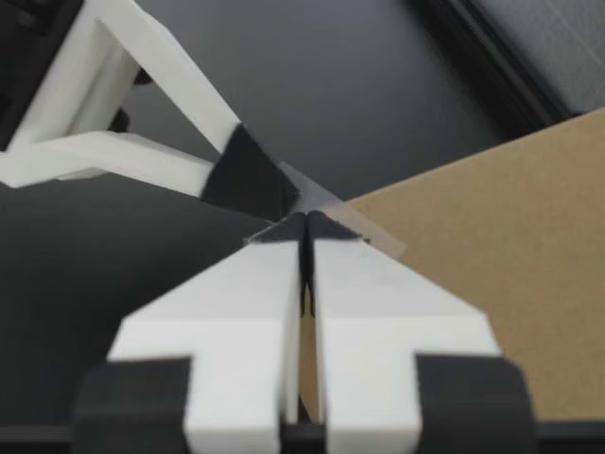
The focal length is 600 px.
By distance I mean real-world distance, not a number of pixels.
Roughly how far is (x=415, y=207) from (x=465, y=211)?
0.056 feet

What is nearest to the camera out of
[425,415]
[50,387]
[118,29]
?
[425,415]

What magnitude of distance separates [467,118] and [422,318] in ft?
1.08

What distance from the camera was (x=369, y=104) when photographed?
0.37 meters

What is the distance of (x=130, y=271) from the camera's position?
0.31 metres

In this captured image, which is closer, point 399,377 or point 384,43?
point 399,377

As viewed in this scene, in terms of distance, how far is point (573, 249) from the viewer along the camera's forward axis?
0.20 m

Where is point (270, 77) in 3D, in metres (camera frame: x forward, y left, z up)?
(0.376, 0.018, 0.099)

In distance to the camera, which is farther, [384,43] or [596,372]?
[384,43]

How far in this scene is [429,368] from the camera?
0.197ft

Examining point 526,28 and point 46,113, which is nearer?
point 46,113

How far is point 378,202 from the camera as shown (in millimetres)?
205

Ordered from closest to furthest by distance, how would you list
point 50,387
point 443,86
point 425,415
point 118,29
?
point 425,415 < point 118,29 < point 50,387 < point 443,86

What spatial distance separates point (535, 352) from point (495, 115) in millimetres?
226

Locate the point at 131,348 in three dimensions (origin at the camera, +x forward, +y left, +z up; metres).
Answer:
(0.064, 0.018, -0.012)

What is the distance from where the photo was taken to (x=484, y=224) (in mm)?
202

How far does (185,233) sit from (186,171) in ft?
0.46

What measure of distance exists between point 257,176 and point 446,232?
0.07 metres

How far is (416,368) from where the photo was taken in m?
0.06

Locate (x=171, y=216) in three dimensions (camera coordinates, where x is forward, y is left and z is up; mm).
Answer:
(323, 69, 11)

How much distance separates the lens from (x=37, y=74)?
17.0 cm

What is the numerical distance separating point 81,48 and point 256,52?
0.23 meters

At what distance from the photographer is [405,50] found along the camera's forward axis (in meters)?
0.40
